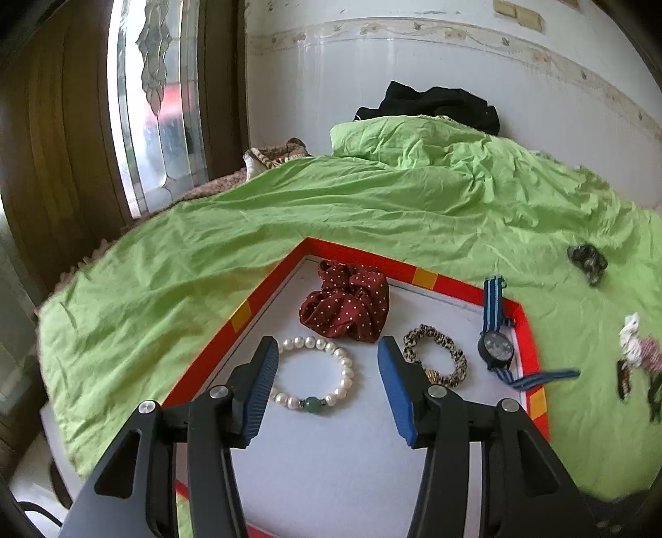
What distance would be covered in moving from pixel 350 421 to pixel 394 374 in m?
0.09

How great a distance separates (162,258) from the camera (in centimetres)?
26.8

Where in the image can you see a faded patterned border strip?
[413,30]

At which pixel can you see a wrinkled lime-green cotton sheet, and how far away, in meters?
(372, 198), 0.434 meters

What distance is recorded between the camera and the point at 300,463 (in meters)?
0.13

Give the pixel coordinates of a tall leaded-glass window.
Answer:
(161,103)

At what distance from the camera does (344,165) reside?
51.0cm

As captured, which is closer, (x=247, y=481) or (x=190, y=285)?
(x=247, y=481)

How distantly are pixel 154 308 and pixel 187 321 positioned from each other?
41 millimetres

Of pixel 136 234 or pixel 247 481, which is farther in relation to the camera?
pixel 136 234

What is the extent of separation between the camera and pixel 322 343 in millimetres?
197

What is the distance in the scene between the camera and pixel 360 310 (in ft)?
0.65

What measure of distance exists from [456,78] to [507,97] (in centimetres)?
17.5

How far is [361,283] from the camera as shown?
0.729 feet

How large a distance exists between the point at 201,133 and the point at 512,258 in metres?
1.02

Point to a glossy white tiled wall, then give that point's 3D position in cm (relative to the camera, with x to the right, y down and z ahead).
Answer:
(345,69), at (5.8, -74.4, 68.9)

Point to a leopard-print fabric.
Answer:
[272,155]

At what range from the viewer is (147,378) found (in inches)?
6.22

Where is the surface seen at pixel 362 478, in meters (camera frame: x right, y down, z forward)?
(0.021, 0.126, 0.121)

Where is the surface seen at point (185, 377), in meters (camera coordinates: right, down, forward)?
(-0.098, 0.069, 0.144)

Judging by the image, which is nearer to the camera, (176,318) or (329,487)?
(329,487)

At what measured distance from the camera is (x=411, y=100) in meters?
0.54
